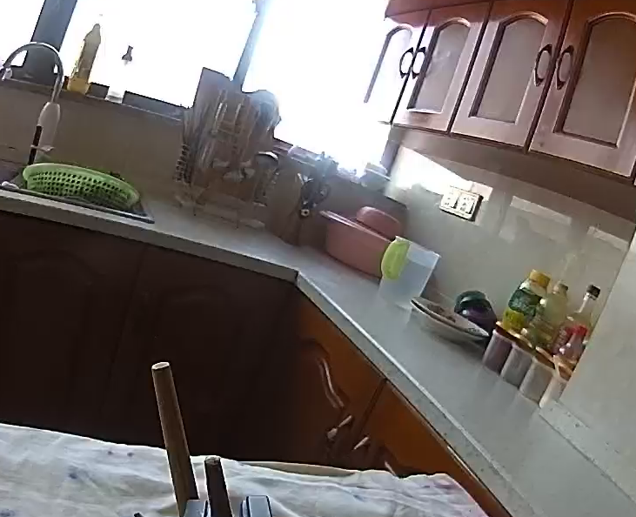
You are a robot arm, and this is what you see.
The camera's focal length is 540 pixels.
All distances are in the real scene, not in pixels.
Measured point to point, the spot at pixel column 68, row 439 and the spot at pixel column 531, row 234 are 1.3 meters apart.
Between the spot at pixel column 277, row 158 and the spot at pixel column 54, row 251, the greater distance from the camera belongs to the spot at pixel column 277, row 158.
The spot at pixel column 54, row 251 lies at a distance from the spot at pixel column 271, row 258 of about 0.5 meters.
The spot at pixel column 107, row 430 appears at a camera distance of 1.2 meters.
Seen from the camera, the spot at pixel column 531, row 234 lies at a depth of 1.4 meters.
